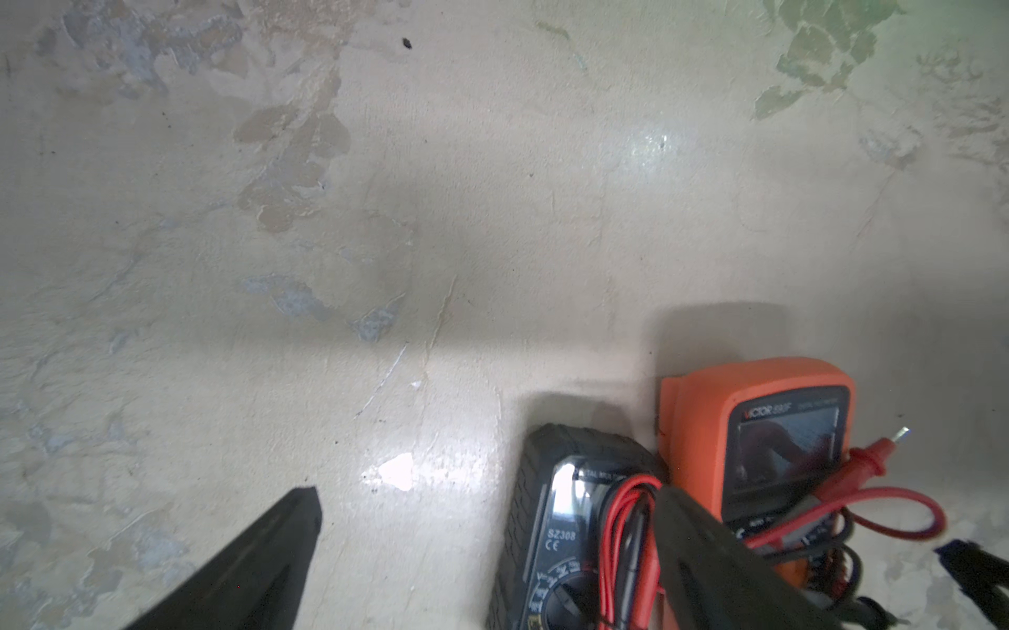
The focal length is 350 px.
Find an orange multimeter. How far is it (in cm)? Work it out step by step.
Location: (754, 423)
Edges: (665, 460), (848, 436)
Size in the image = √((848 − 665)² + (460 − 436)²) = 185 px
Actual size ≈ 8.1 cm
Depth = focal length × actual size / size in the image = 350 × 8.1 / 185 = 15.3 cm
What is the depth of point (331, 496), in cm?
16.6
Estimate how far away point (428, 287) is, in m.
0.17
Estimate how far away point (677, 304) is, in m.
0.19
